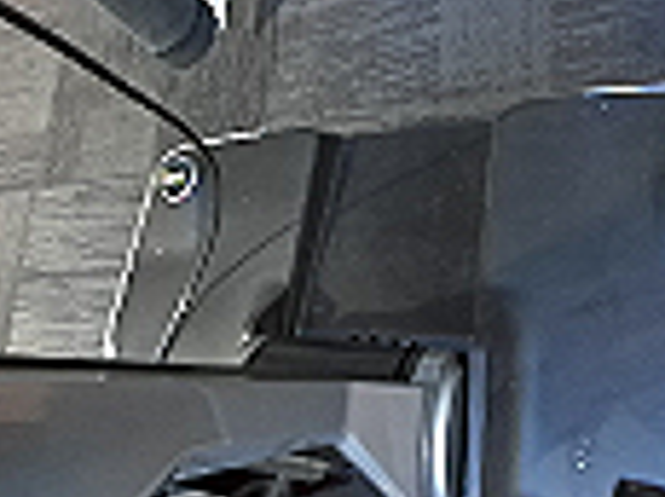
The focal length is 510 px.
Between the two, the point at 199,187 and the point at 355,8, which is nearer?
the point at 199,187

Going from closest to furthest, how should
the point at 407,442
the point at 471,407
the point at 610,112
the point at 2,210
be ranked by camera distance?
the point at 407,442
the point at 471,407
the point at 610,112
the point at 2,210

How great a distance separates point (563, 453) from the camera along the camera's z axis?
34.8 centimetres

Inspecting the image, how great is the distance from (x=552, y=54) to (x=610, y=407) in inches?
21.96

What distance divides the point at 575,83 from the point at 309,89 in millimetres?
438

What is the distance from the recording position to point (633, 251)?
376 millimetres

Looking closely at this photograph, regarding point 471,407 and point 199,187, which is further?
point 199,187

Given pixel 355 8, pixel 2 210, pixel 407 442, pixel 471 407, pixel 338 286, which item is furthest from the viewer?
pixel 2 210

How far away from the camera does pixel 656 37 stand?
0.661m

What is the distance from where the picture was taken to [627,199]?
391mm

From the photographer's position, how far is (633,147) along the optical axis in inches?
15.83

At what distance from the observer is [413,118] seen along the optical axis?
80.1cm

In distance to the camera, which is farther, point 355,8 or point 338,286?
point 355,8

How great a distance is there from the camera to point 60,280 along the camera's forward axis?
1.065 meters

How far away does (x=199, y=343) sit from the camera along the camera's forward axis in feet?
1.722

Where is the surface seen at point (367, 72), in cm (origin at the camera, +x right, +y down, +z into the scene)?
(6.0, -29.8, 85.7)

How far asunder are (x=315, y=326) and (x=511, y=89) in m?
0.484

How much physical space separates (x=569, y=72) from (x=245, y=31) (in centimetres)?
61.1

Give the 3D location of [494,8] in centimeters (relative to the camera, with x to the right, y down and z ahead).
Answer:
(25.2, -37.3, 77.6)

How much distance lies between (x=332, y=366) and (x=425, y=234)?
0.188 meters

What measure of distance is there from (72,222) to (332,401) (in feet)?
3.333

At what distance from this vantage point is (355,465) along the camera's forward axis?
0.261m

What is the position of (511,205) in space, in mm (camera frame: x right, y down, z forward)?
(156, -38, 432)
